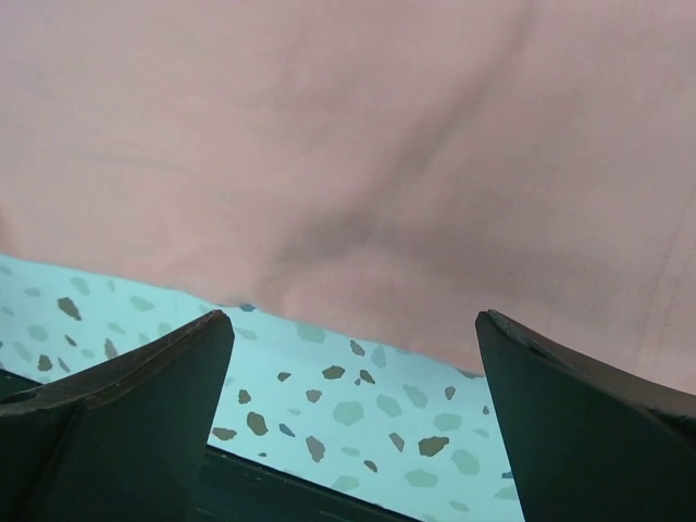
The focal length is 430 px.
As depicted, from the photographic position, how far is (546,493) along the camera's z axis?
96 mm

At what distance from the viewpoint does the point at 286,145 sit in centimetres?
19.1

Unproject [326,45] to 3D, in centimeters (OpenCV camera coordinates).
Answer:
(-1.2, -8.9, 17.0)

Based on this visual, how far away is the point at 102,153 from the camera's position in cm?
22.3

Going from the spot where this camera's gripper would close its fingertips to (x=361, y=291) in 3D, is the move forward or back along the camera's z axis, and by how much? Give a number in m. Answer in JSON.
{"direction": "forward", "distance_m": 0.060}

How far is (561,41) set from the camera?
0.148 m

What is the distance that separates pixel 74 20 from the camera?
19.8 cm

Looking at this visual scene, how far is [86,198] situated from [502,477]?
0.276 m

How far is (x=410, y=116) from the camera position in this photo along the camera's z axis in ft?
0.563

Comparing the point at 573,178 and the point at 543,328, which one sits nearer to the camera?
the point at 573,178

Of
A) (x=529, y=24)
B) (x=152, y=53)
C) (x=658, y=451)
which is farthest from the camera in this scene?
(x=152, y=53)

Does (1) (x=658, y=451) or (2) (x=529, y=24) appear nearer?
(1) (x=658, y=451)

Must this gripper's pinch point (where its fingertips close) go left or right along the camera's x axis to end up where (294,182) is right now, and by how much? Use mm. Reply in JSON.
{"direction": "left", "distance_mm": 27}

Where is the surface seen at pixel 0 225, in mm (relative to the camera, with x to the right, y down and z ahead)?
(-224, -26, 265)

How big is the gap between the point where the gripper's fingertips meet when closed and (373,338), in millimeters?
71

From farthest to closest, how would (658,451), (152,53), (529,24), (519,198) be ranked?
(152,53) > (519,198) > (529,24) > (658,451)

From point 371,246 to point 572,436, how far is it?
0.128 metres

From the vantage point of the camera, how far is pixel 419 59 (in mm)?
163

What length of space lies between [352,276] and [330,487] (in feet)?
0.500

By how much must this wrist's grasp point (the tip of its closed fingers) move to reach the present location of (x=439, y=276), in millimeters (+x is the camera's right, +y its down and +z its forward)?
(39, -14, 45)

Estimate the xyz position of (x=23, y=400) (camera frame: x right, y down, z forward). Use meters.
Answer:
(-0.057, 0.023, 0.072)

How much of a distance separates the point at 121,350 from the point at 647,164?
0.307 m

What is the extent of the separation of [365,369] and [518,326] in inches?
4.69

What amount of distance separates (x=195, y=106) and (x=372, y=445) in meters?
0.203

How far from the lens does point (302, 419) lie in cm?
25.6

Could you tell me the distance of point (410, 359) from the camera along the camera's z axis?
21.8 cm

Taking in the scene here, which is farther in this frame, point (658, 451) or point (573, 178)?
point (573, 178)
